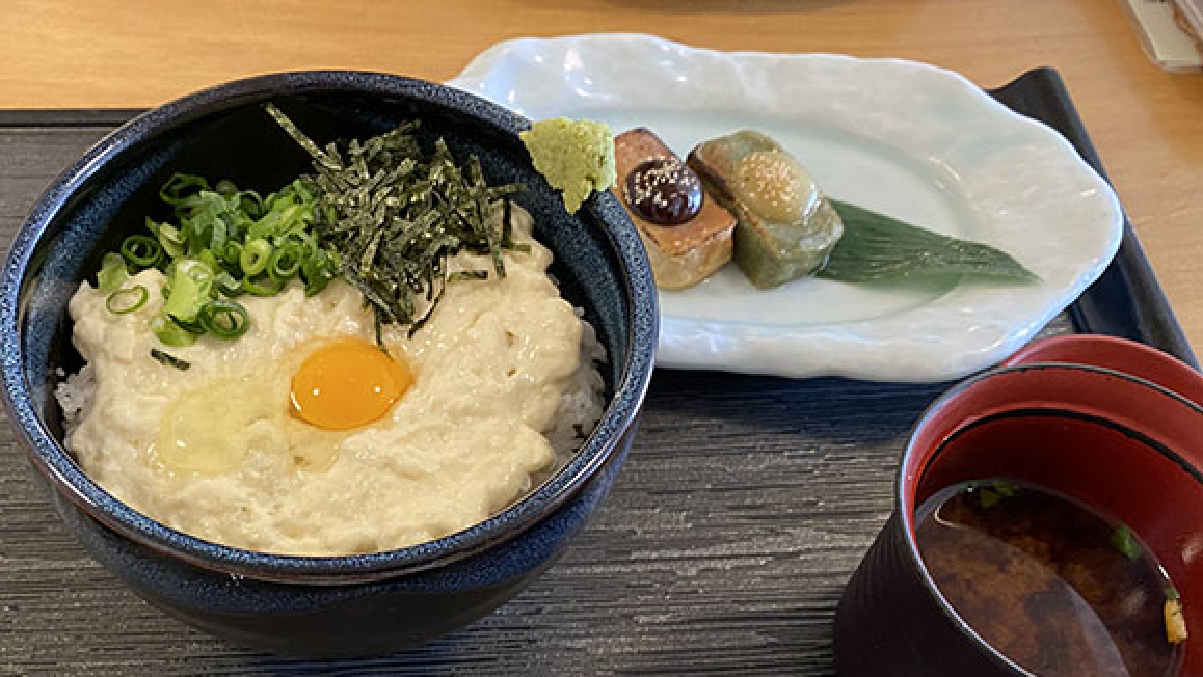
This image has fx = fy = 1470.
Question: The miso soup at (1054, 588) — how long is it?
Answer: ~0.071 metres.

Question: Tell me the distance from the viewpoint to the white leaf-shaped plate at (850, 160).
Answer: ~0.497 metres.

